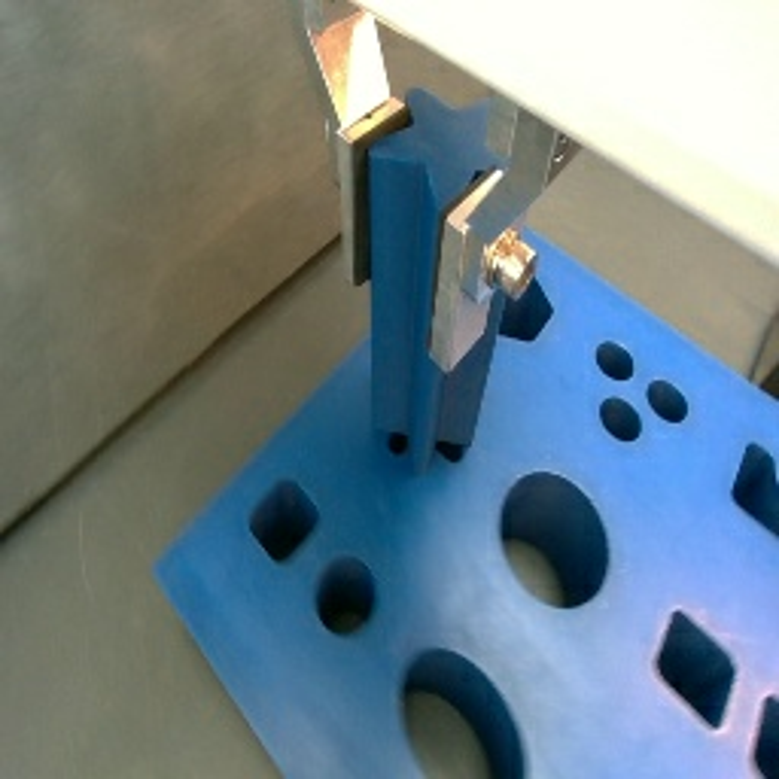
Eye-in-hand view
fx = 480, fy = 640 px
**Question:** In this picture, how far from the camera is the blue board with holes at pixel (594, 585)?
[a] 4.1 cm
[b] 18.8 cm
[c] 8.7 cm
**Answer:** [b] 18.8 cm

